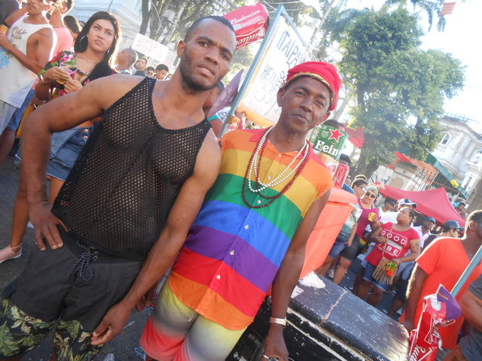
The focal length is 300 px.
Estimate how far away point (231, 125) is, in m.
2.609
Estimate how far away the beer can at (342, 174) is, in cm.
290.6
